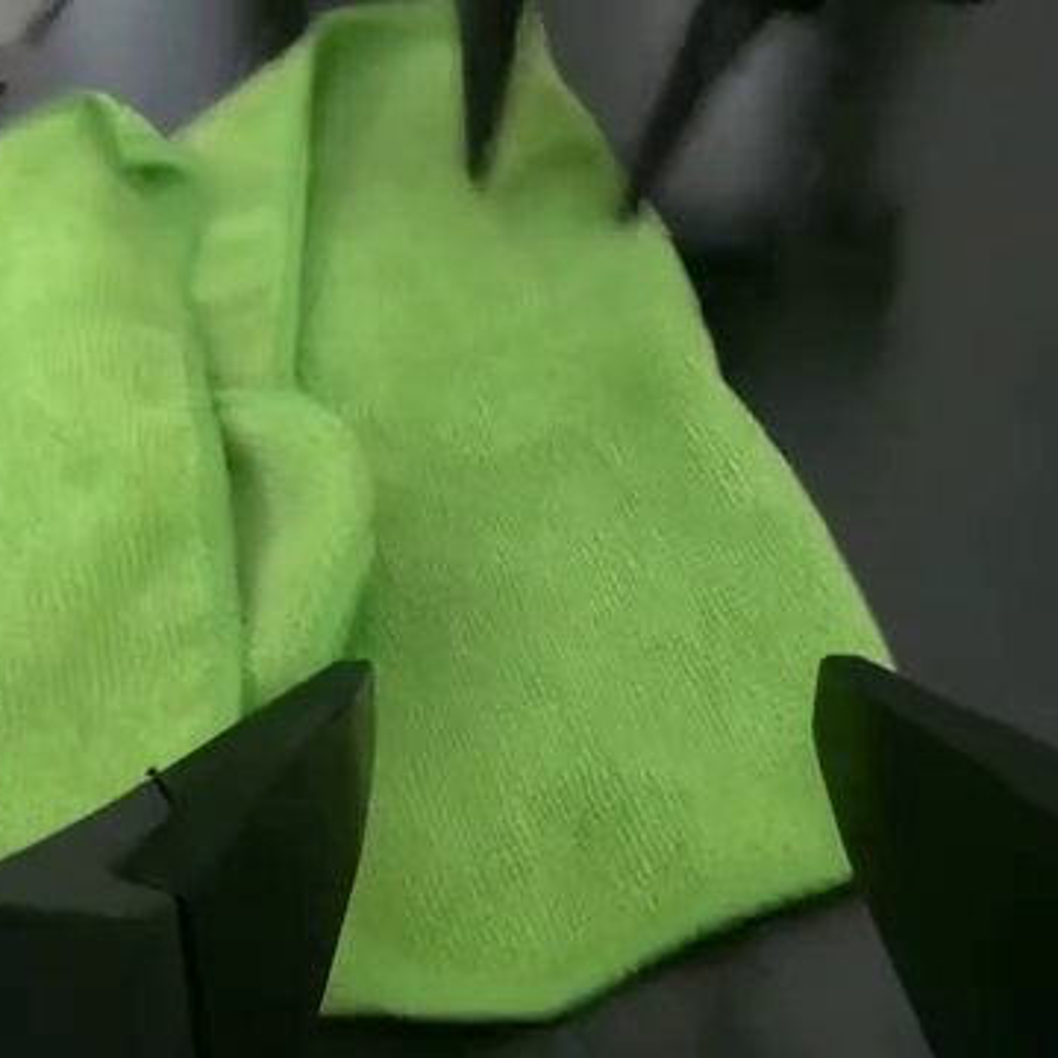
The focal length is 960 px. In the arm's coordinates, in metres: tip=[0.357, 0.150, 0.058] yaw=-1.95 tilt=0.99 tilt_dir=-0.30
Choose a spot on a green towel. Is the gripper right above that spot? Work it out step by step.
Green towel: pixel (468, 509)
Going straight down, the gripper lands at: (606, 850)
Offset right in the picture ≈ -0.024 m
Offset up in the picture ≈ 0.070 m
Picture right, in the arm's axes = (cos(yaw), sin(yaw)) = (cos(-1.95), sin(-1.95)) = (-0.370, -0.929)
Picture up, in the arm's axes = (-sin(yaw), cos(yaw)) = (0.929, -0.370)
Move = offset right × picture right + offset up × picture up = -0.024 × (-0.370, -0.929) + 0.070 × (0.929, -0.370) = (0.074, -0.004) m
Goal = tip + move = (0.357, 0.150) + (0.074, -0.004) = (0.431, 0.146) m
Length of the move = √(0.074² + (-0.004)²) = 0.074 m
Lined up (within 0.02 m)? 0.074 ≥ 0.02, so no
